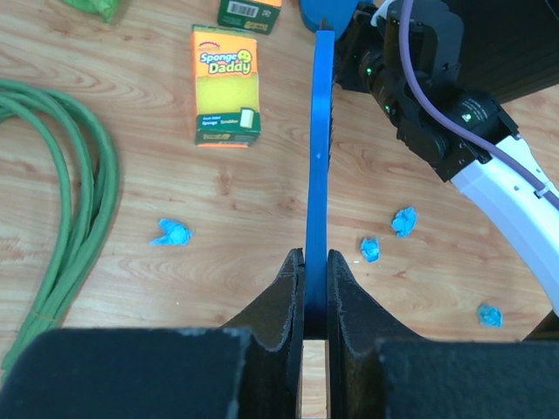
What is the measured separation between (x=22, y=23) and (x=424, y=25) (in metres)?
0.438

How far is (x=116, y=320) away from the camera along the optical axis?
44.5 cm

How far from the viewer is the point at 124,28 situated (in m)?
0.483

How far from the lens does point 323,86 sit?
0.159m

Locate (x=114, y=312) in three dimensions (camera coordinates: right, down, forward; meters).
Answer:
(-0.184, 0.116, 0.445)

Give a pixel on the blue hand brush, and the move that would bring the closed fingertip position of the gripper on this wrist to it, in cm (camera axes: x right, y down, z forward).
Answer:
[320,131], offset (0.2, -5.0, 0.4)

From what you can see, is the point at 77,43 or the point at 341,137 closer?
the point at 77,43

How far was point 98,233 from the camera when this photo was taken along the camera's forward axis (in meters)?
0.417

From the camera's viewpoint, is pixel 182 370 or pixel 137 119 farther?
pixel 137 119

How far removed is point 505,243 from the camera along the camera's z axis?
1.973 feet

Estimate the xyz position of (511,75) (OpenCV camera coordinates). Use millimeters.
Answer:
(276, -161, 422)

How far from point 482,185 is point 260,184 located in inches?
10.78

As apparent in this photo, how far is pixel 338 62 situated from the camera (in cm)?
47.3

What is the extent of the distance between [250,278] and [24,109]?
0.979 ft

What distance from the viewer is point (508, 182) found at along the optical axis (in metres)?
0.317

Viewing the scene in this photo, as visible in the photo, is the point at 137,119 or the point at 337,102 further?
the point at 337,102

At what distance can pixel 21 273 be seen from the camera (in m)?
0.427

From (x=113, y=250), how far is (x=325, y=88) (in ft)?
1.223
